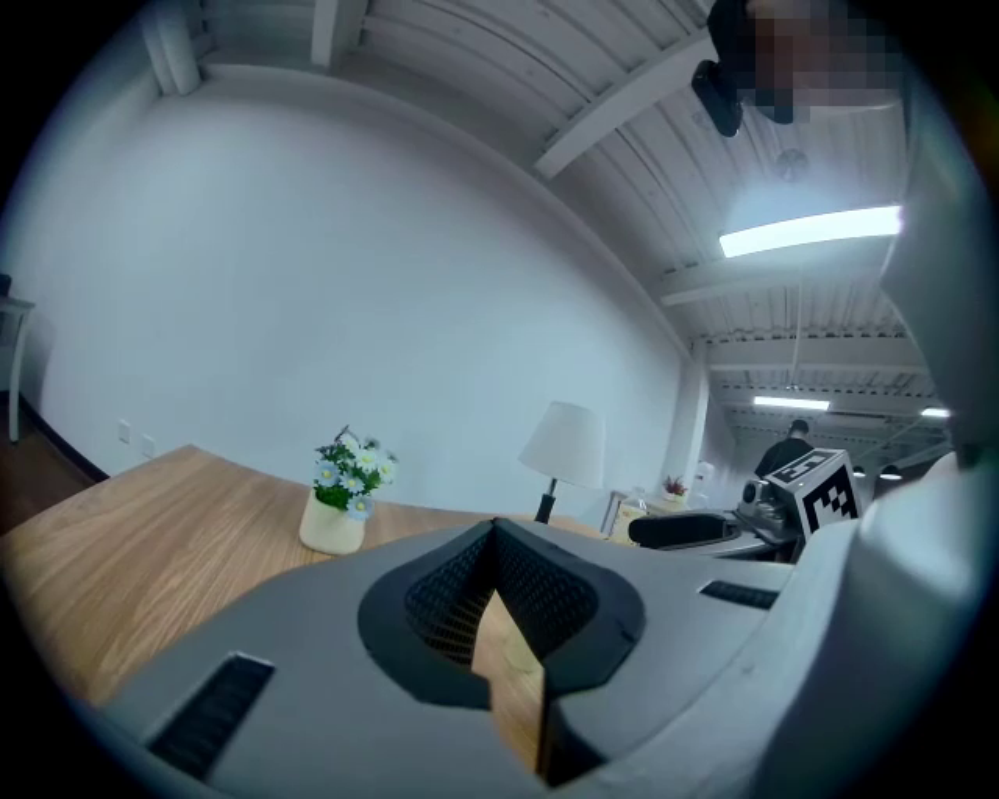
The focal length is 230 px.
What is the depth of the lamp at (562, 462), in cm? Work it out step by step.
Real span ≈ 15.5 cm
Edges: (520, 460), (602, 464)
Apparent span = √((602 - 520)² + (464 - 460)²) = 82 px
Depth = focal length · real span / apparent span = 230 · 15.5 / 82 = 43.5 cm
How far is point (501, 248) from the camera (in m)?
1.033
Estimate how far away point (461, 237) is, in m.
0.942
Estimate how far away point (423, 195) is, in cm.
84.7
